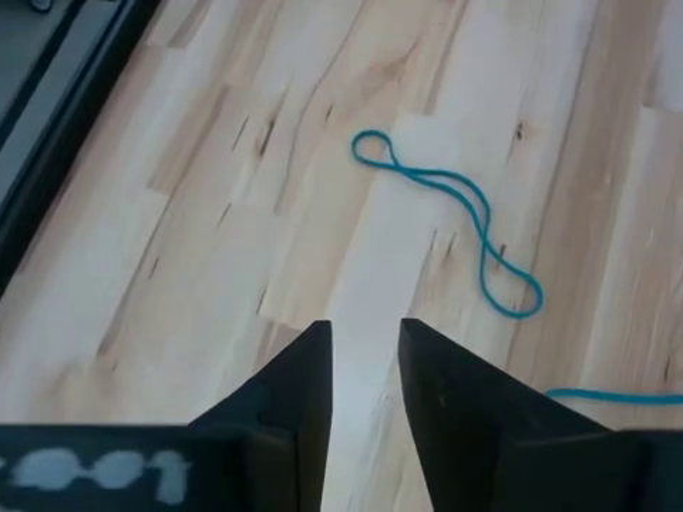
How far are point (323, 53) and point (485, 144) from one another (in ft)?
0.431

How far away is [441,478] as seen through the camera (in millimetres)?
82

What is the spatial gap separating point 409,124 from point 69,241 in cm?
24.3

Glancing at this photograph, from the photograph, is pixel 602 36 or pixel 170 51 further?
pixel 170 51

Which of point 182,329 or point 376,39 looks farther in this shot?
point 376,39

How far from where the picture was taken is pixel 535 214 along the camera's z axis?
0.825 feet

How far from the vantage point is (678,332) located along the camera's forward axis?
219mm

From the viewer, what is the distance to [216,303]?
0.274 metres

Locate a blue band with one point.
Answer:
(475,211)

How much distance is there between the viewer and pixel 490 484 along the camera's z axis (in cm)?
6.5

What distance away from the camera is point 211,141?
0.315 metres

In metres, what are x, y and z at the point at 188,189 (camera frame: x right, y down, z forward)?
(-0.103, -0.044, 0.306)

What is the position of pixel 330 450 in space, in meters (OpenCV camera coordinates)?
(-0.006, 0.099, 0.234)

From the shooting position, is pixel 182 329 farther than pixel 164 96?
No

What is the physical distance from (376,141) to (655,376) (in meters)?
0.191

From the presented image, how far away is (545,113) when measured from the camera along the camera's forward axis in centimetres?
26.9

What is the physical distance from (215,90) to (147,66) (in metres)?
0.070

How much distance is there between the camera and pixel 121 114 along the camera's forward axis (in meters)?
0.341
